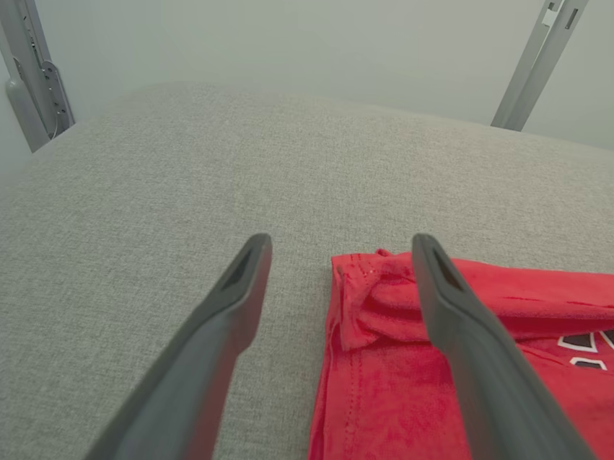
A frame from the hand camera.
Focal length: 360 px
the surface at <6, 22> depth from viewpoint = 64 centimetres
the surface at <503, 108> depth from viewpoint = 71 centimetres
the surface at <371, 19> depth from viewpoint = 64 centimetres
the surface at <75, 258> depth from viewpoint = 22 centimetres
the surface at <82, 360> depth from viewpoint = 18 centimetres
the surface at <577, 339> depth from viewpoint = 20 centimetres
